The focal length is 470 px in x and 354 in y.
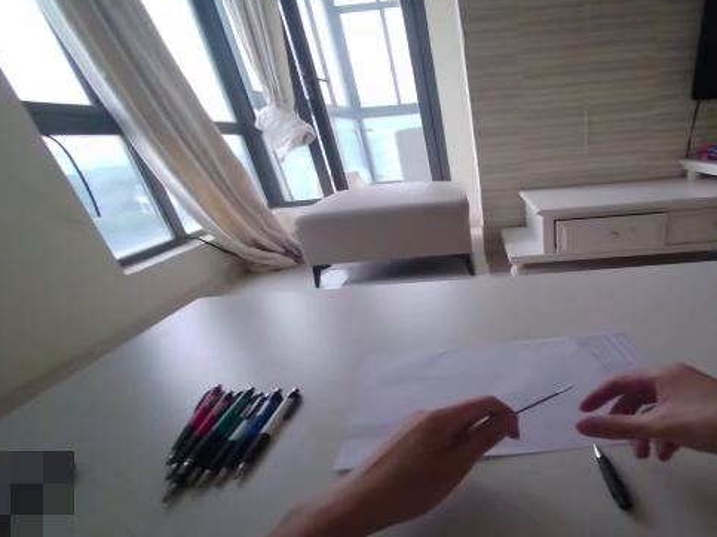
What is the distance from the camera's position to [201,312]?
247.3 centimetres

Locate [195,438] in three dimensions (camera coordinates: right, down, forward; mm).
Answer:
(-136, 196, 431)

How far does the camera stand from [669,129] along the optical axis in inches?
71.32

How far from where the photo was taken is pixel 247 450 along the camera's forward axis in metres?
0.41

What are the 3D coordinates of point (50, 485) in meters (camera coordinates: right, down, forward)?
(-0.243, 0.236, 0.431)

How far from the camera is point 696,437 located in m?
0.22

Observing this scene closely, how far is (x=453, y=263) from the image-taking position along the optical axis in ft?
6.50

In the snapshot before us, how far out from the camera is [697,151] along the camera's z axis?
5.979 feet

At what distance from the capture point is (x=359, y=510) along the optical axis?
0.25 metres

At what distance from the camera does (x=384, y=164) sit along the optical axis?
5606 mm

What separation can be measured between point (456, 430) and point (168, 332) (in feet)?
7.72

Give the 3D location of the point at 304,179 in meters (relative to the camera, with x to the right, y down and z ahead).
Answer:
(-0.388, -0.951, 4.157)

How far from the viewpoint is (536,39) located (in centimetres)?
182.7
